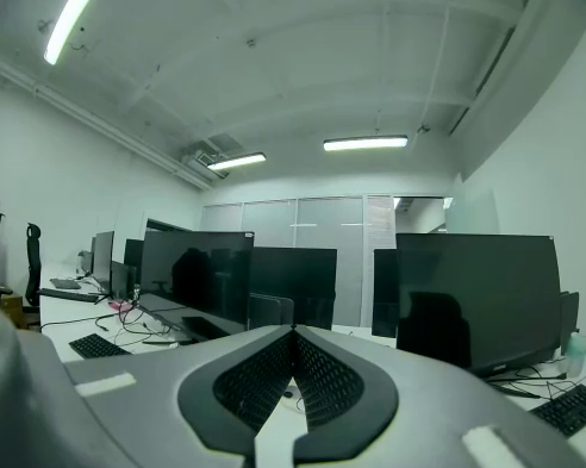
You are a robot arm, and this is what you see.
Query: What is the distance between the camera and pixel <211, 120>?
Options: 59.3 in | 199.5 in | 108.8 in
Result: 108.8 in
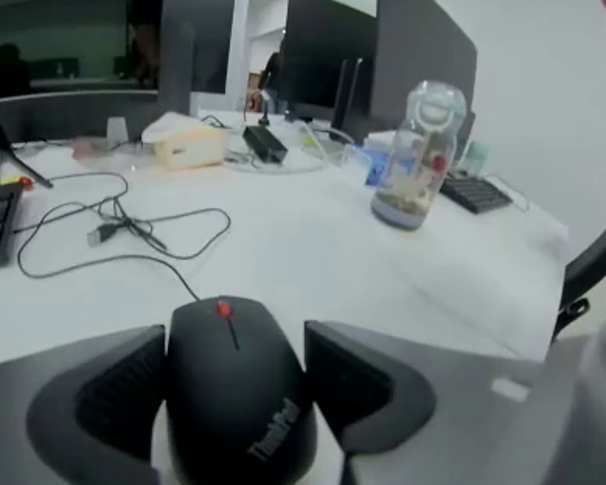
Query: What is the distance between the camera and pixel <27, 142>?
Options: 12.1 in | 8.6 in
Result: 8.6 in
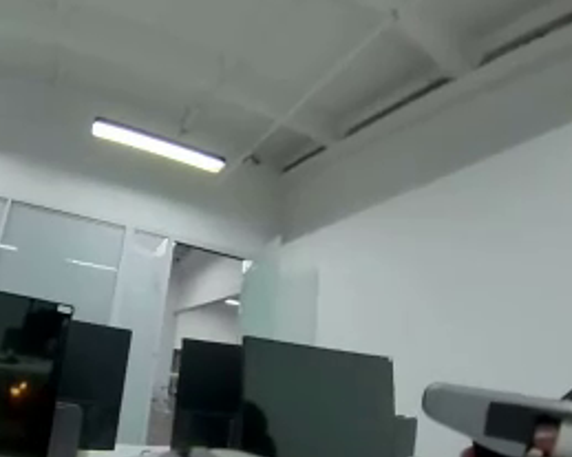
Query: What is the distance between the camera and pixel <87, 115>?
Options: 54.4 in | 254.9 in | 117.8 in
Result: 117.8 in
